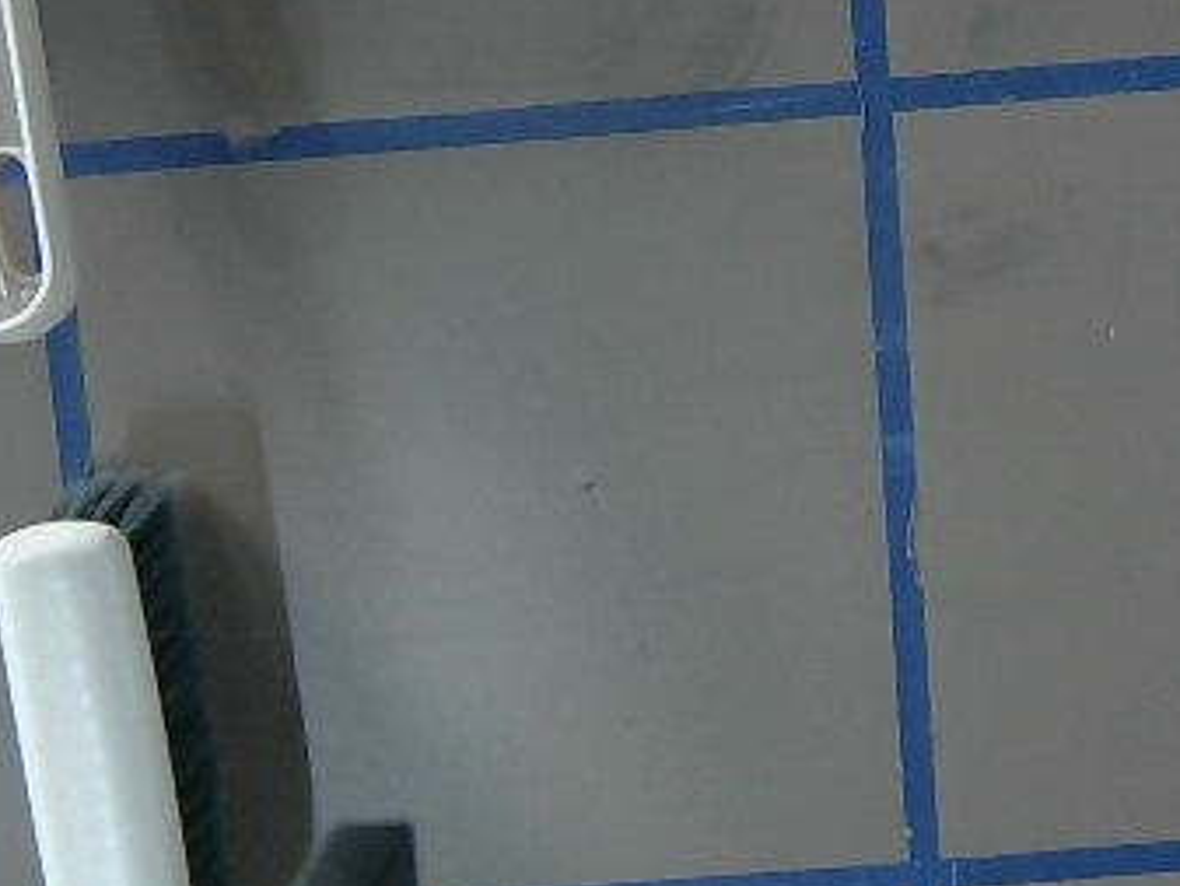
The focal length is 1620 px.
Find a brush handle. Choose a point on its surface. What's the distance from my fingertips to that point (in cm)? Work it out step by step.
Where the fingertips would meet: at (907, 860), depth ~ 16.0 cm
Brush handle: at (64, 593), depth ~ 42.7 cm
Forward = object depth - fingertip depth = 42.7 - 16.0 = 26.7 cm
Right of the fingertips ~ -20.5 cm
Down from the fingertips ~ 3.0 cm
Distance = sqrt(forward**2 + right**2 + down**2) = sqrt(26.7**2 + (-20.5)**2 + 3.0**2) = 33.8 cm
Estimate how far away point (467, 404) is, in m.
0.48
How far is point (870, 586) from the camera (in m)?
0.49
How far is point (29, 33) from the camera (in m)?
0.41
